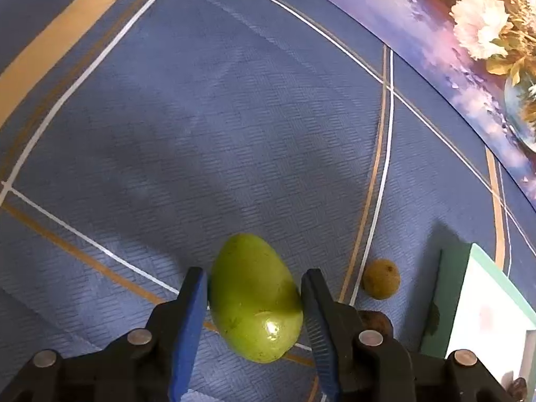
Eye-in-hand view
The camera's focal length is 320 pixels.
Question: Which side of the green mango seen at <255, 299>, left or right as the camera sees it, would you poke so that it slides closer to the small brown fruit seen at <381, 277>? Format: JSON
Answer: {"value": "left"}

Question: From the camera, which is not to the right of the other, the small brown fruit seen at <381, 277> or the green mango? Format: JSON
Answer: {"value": "the green mango"}

